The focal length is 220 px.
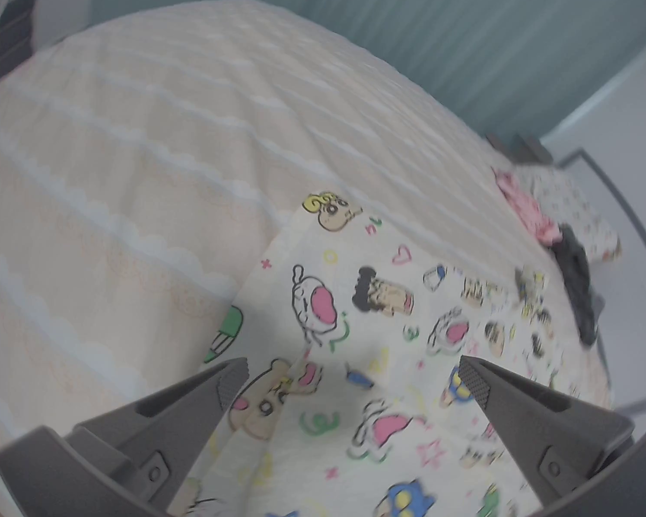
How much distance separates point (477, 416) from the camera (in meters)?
0.156

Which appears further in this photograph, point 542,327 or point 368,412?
point 542,327

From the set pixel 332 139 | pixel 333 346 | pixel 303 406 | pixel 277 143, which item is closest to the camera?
pixel 303 406

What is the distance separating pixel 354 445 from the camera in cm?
11.9

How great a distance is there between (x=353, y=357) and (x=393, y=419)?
0.185ft

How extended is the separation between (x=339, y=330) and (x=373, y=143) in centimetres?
28.2

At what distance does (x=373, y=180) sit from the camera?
265mm

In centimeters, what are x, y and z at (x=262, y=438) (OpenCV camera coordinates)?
(-3.6, 10.0, 10.5)

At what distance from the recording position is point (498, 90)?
0.876 m

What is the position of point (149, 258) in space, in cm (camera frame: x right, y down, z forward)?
(-11.4, 0.1, 12.9)

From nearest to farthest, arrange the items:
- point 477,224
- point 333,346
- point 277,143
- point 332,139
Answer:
point 333,346 < point 277,143 < point 332,139 < point 477,224

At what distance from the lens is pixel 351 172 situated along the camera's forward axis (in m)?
0.252

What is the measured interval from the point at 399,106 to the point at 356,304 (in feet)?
1.803

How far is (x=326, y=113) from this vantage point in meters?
0.299

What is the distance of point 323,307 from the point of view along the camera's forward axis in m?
0.162

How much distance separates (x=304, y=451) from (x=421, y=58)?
1.499 m

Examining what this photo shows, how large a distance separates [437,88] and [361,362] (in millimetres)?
1484

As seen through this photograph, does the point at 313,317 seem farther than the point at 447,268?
No

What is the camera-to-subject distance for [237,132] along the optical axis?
0.678 ft

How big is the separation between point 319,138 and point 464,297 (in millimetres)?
260

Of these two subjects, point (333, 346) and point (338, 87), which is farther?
point (338, 87)

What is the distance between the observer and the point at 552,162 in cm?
90.2

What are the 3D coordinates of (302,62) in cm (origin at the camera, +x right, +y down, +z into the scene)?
(-5.4, -39.9, 36.6)
